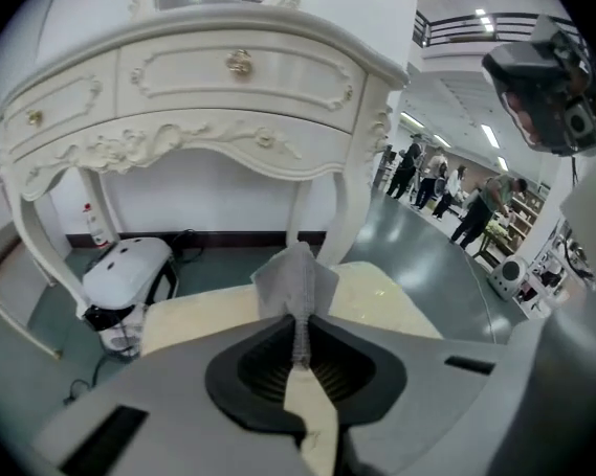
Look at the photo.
Depth-wise, of the surface at <349, 216> and the pale slab @ <197, 315>, the nearer is the pale slab @ <197, 315>.
In terms of distance to the camera, between the surface at <322, 329> and the surface at <188, 113> the larger belongs to the surface at <188, 113>.
Relative to the camera, the surface at <323, 322> sits at a depth of 3.6 in.
A string stretched from the pale slab @ <197, 315> to the surface at <323, 322> would measure 5.5 in.
The distance from the camera to the surface at <228, 266> exceeds that to the surface at <158, 280> by 11.3 in.
From the lens, the surface at <348, 337> is about 2.8 in away.
